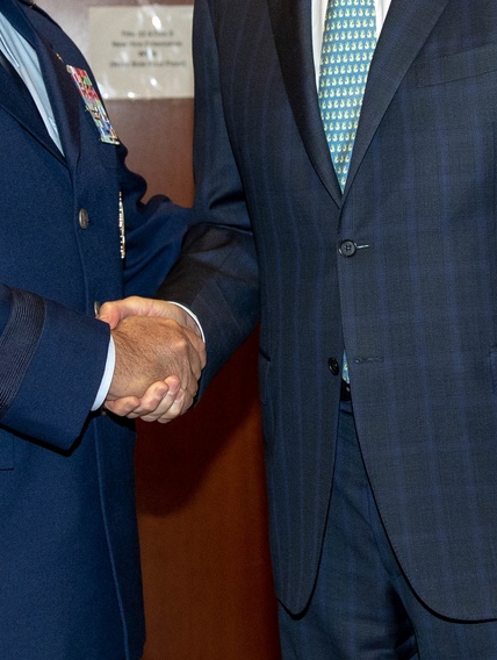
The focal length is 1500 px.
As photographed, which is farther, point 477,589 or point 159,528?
point 159,528

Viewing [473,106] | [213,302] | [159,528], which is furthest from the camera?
[159,528]

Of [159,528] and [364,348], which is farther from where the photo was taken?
[159,528]

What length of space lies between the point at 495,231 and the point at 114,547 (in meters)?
0.64

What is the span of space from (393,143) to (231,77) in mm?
355

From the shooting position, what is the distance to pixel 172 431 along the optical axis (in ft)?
13.0

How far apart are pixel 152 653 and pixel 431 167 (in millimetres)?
2537

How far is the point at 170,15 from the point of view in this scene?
3.90 m

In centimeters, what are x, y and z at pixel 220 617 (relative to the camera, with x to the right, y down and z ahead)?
(-8, 78, 407)

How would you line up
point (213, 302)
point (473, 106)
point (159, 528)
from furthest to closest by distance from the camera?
point (159, 528), point (213, 302), point (473, 106)

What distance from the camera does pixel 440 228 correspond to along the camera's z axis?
5.97ft

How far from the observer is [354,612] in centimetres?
194

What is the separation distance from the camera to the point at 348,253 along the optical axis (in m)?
1.86

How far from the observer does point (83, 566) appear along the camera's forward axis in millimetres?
1889

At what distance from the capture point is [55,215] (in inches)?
76.2

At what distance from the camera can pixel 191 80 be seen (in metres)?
4.00

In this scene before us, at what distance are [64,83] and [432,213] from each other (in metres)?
0.61

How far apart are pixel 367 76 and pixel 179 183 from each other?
212 centimetres

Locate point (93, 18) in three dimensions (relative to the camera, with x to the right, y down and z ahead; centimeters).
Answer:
(-40, -81, 388)

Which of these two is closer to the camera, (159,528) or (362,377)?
(362,377)

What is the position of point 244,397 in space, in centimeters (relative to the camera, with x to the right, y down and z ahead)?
(-1, 18, 402)

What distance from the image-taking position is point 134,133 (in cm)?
394

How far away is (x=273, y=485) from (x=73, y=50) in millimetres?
744
